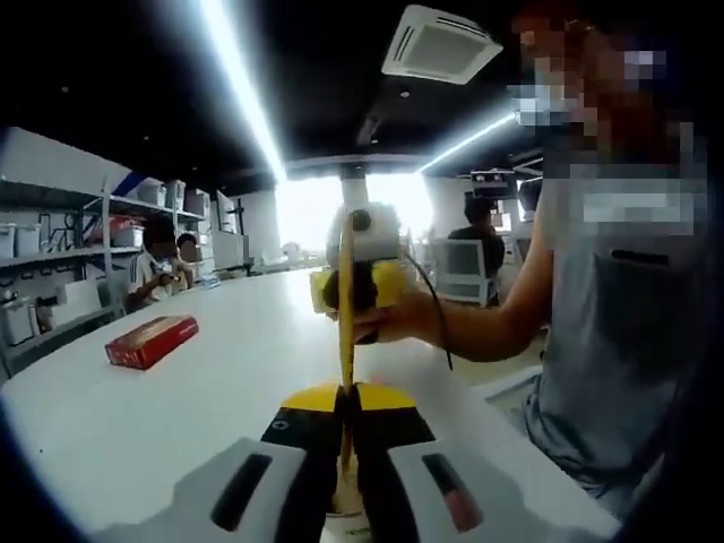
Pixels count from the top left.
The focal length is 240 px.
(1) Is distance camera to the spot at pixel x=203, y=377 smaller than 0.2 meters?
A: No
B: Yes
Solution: A
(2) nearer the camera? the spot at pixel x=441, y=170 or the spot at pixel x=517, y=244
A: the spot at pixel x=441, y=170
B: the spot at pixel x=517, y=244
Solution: B
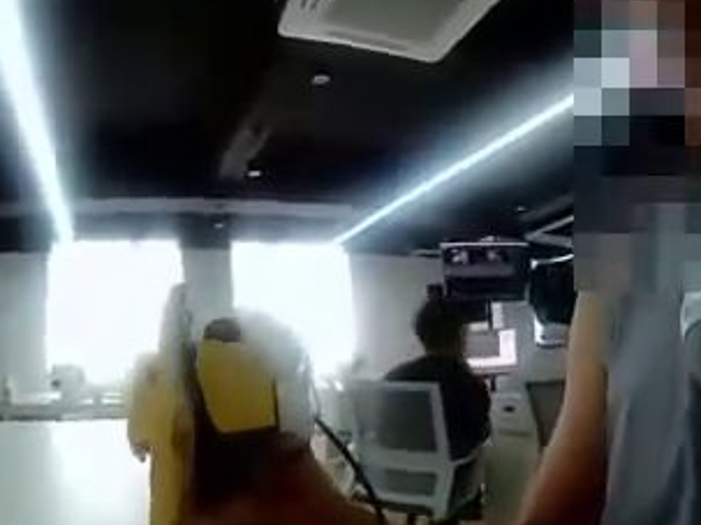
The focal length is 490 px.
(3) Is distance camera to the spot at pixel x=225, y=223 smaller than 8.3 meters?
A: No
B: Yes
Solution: B
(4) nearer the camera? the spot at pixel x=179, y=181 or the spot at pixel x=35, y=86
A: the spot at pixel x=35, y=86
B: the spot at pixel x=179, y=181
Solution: A
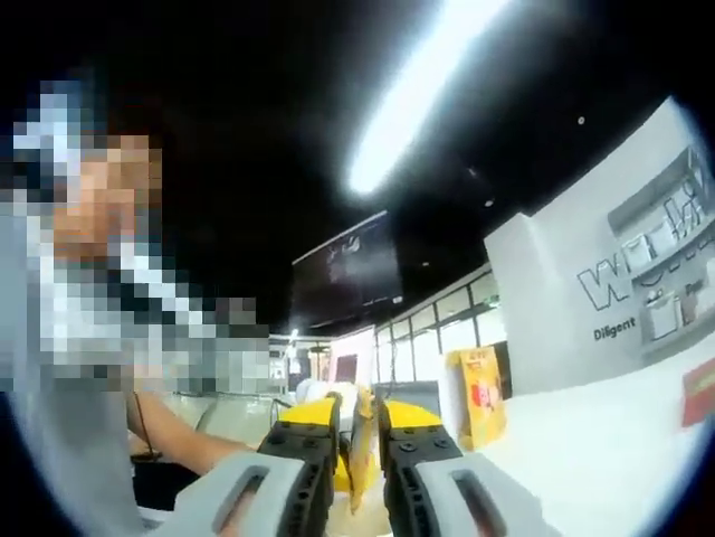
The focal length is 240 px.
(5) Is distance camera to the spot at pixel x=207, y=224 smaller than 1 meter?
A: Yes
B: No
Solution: B
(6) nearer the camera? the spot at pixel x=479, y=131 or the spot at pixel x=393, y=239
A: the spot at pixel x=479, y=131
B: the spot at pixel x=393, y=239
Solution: B
